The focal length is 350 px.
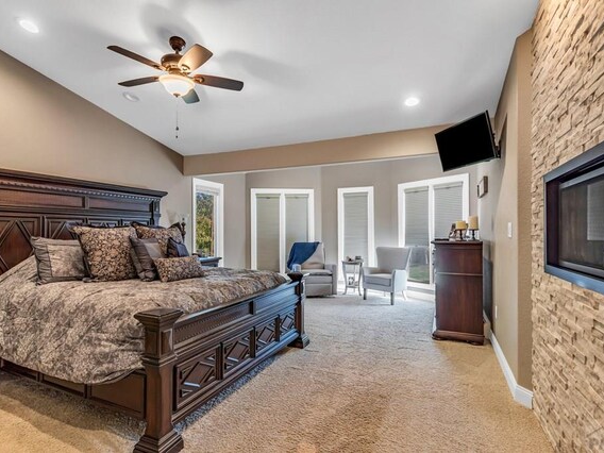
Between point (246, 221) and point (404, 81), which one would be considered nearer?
point (404, 81)

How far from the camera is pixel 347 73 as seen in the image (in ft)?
11.0

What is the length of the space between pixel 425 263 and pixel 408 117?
128 inches

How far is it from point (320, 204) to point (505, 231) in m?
4.60

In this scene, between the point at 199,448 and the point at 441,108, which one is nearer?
the point at 199,448

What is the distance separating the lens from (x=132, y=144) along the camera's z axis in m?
4.72

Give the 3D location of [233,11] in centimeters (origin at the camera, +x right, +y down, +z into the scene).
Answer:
(-52, -162, 259)

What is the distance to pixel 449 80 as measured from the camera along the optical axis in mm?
3368

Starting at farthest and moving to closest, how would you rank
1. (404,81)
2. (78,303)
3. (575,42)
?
(404,81) > (78,303) > (575,42)

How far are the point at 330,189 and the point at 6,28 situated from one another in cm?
562

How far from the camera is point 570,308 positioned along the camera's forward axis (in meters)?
1.88

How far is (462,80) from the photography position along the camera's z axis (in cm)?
336

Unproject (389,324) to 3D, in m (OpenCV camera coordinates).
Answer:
(1.16, 1.31, 4.69)

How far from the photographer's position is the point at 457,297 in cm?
401

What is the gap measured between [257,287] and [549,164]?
2.32 meters

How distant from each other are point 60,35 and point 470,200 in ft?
19.1

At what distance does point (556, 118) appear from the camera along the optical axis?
6.85 feet

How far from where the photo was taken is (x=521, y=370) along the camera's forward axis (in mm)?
2613

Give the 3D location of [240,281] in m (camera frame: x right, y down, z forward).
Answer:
(-0.53, 0.47, 2.97)

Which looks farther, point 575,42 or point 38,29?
point 38,29

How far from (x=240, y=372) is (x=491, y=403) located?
186 cm

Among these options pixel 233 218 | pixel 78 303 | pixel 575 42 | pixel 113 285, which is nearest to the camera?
pixel 575 42

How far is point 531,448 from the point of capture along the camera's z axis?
6.80 ft
